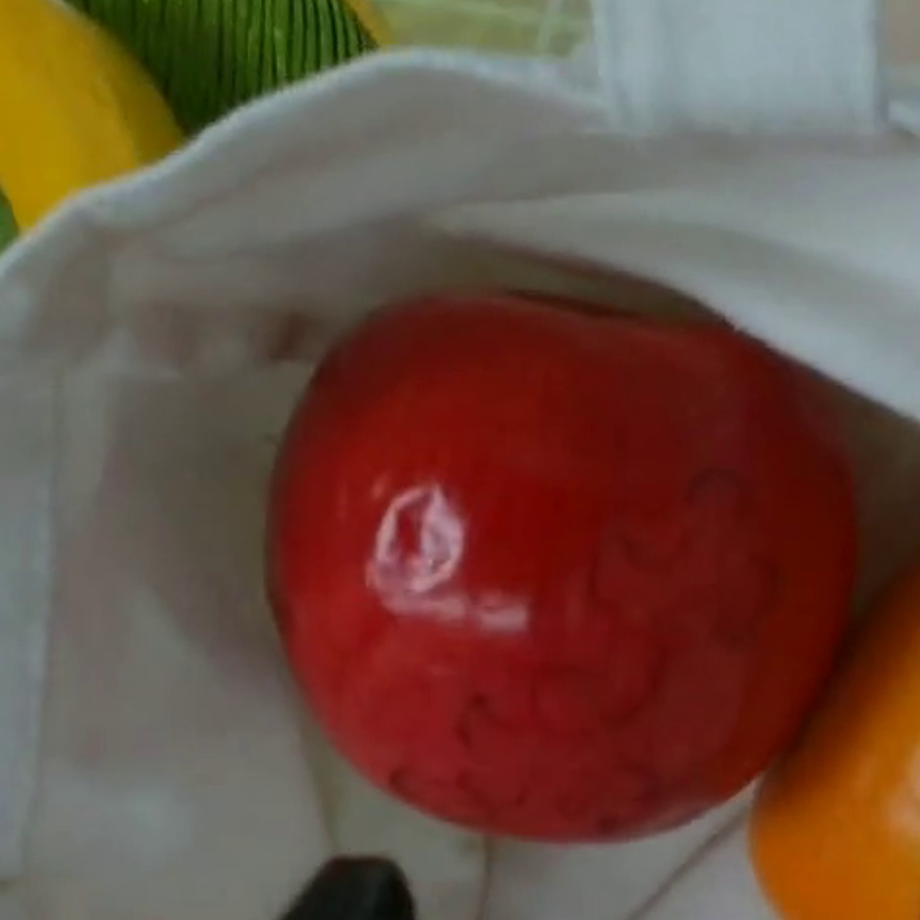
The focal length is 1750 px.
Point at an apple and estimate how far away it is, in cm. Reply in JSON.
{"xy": [558, 562], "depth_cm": 19.5}
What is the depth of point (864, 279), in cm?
17.8
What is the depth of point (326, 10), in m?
0.295
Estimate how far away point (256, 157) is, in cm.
15.8
